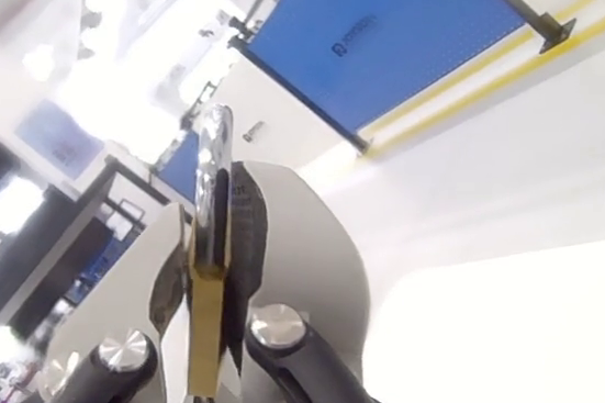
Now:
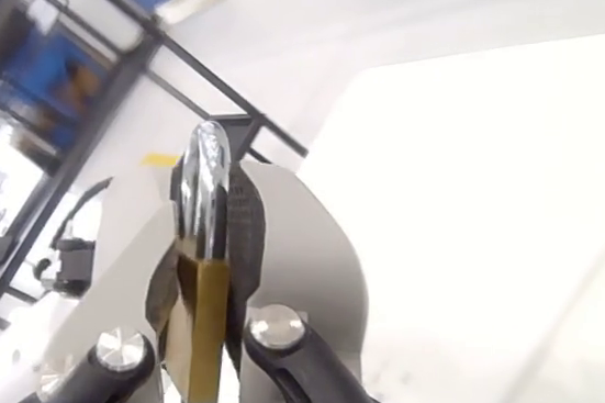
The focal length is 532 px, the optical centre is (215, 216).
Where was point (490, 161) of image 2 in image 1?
[536, 368]
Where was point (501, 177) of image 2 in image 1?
[549, 384]
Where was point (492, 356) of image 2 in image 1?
out of view
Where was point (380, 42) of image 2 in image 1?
[438, 245]
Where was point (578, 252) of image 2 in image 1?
out of view
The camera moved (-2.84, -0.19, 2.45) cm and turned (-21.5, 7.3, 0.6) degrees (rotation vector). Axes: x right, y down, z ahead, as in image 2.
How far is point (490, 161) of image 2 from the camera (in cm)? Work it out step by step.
Same point in image 1: (536, 368)
Lens distortion: too large to triangulate
Depth by eye ~ 45.6 cm
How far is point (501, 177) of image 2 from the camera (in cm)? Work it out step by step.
Same point in image 1: (549, 384)
Lens distortion: too large to triangulate
Depth by eye ~ 43.9 cm
